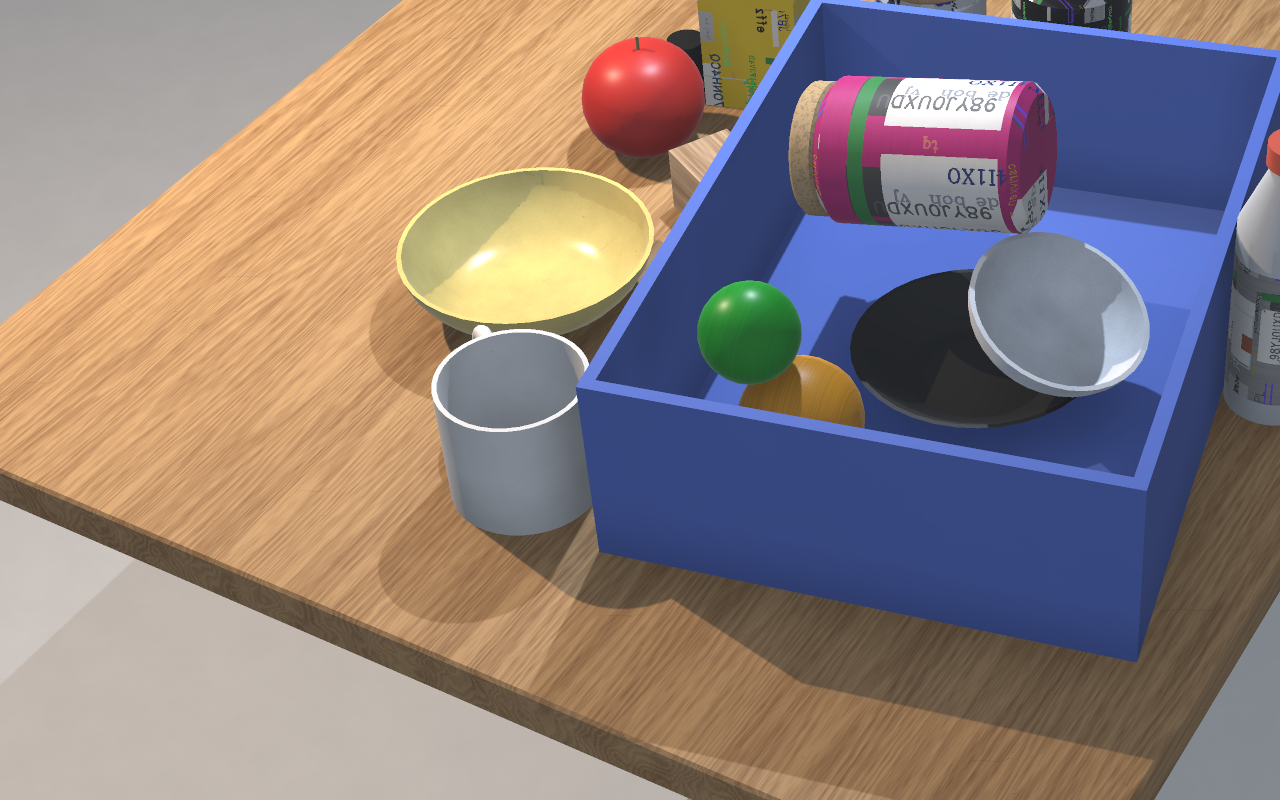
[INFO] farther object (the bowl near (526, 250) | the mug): the bowl
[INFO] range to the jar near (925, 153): 1.37 meters
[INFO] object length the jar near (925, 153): 0.15 meters
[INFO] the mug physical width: 0.08 meters
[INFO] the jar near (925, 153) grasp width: 0.08 meters
